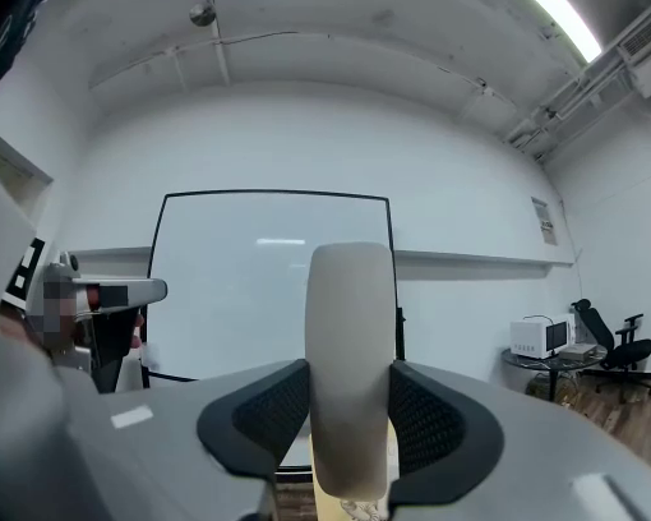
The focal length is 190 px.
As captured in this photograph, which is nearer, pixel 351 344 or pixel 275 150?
pixel 351 344

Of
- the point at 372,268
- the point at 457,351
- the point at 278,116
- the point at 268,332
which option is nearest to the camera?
the point at 372,268

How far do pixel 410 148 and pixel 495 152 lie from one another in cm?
132.8

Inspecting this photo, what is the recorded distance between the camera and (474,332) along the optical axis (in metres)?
1.141

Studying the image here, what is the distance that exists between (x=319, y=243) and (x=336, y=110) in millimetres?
1319

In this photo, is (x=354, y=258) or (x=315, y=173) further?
(x=315, y=173)

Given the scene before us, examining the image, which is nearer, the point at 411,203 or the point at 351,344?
the point at 351,344

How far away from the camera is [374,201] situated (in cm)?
98.6

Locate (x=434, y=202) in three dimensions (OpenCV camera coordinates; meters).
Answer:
(0.782, -0.438, 1.247)

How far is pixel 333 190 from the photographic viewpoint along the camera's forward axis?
3.876ft

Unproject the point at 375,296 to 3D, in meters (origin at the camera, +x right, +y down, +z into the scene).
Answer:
(0.028, 0.020, 0.104)

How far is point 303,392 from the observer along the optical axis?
98 mm

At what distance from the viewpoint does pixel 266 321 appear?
78.8 centimetres

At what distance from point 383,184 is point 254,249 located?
0.929 metres

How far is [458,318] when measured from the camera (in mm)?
1163

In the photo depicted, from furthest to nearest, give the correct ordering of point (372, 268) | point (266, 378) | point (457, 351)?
point (457, 351) → point (372, 268) → point (266, 378)

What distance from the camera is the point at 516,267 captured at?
1.341 meters

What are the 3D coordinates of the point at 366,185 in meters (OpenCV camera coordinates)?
(0.265, -0.499, 1.223)

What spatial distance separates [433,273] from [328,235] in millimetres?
848

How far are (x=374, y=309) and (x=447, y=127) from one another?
2386mm

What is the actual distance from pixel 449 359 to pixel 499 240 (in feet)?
3.496

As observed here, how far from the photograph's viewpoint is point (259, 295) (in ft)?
2.671

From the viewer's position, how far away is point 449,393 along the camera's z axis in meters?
0.057
